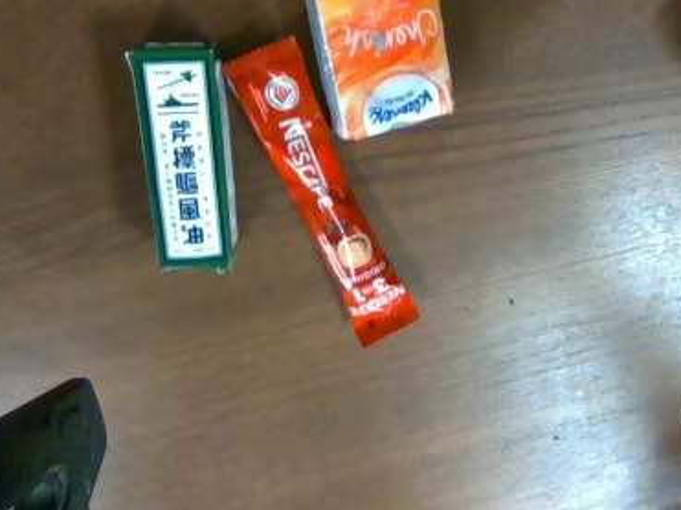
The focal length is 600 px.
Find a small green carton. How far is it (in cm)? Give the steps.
Position in the image: (175, 68)
Endpoints: (172, 44), (207, 267)
Apparent size = sqrt((207 - 172)**2 + (267 - 44)**2) = 226 px
Real size ~ 9.5 cm
Distance = focal length * real size / apparent size = 600 * 9.5 / 226 = 25.2 cm
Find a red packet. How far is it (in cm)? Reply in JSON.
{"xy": [265, 74], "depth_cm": 25.9}
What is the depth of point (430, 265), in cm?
31.7
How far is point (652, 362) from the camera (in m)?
0.372
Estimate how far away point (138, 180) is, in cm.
27.1
